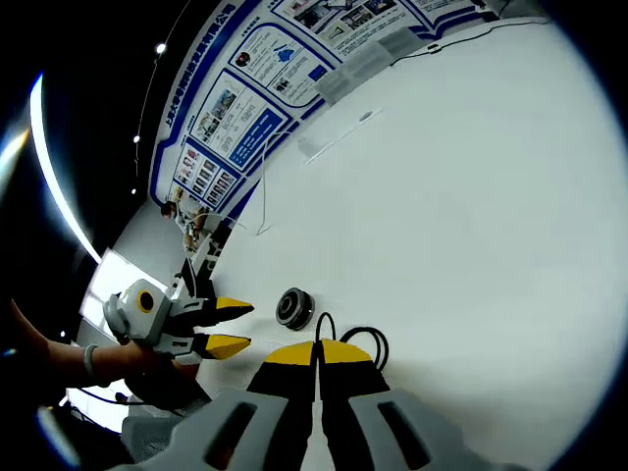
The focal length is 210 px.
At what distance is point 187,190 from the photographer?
320.3 cm

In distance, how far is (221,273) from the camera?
0.587 metres

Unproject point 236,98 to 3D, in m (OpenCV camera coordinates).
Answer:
(-0.916, -1.630, 1.813)

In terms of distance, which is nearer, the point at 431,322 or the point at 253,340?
the point at 431,322

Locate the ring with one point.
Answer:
[324, 318]

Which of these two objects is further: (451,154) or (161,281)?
(161,281)

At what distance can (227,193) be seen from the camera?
315.8 cm

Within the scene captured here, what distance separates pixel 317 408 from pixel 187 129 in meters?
3.233

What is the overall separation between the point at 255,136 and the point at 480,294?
2.684 m

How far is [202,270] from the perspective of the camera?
78.62 inches

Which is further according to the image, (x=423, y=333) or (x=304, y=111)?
(x=304, y=111)

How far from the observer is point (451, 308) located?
0.105 metres

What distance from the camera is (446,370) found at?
3.33 inches

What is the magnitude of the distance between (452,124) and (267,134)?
2459 mm

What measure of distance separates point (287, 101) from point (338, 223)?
219.4 centimetres

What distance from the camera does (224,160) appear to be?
8.514ft

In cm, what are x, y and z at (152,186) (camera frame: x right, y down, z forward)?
(-345.7, -116.1, 322.3)

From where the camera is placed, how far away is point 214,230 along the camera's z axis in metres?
2.322
